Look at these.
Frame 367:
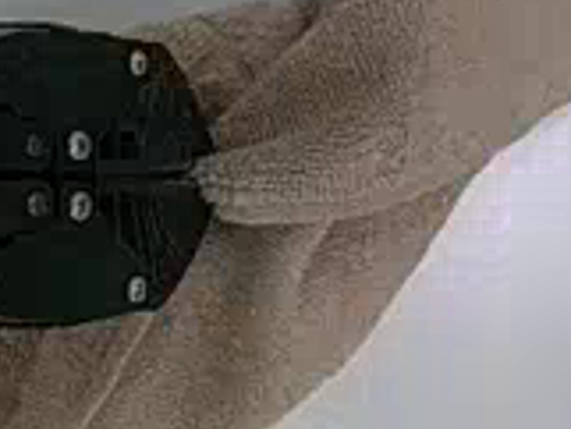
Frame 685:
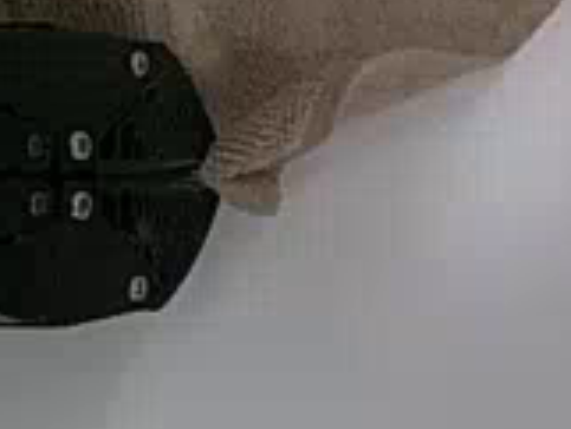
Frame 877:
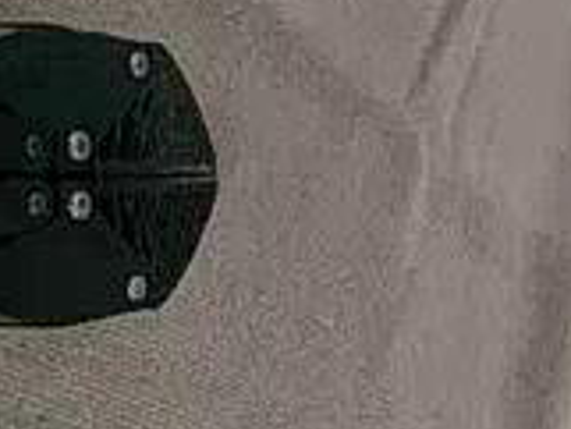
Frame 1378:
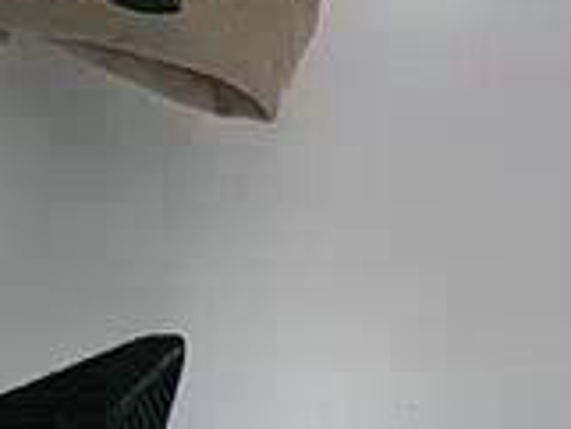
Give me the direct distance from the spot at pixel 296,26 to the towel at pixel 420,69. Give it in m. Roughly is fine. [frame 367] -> 0.05 meters
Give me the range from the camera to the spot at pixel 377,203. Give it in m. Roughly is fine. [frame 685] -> 0.28 meters
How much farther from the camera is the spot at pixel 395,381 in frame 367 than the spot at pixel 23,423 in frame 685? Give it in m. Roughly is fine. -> 0.08 meters
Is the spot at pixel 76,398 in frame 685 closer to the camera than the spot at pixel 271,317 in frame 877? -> Yes
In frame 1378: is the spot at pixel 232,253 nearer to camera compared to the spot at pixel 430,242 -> Yes
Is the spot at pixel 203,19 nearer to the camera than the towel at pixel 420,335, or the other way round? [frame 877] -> The spot at pixel 203,19
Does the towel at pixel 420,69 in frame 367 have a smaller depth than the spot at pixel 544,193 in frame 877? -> Yes
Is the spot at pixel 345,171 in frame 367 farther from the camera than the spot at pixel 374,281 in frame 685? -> No
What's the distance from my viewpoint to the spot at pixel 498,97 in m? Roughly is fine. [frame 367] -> 0.26 meters
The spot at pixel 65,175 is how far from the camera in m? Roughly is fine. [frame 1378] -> 0.31 meters
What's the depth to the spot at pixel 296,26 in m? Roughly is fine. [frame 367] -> 0.27 meters
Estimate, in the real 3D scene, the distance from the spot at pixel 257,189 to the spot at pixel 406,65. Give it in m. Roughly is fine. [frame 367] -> 0.06 meters
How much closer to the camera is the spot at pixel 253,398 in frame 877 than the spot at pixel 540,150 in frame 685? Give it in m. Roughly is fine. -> 0.05 meters
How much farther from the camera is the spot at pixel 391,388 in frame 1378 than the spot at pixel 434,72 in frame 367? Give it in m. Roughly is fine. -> 0.15 meters
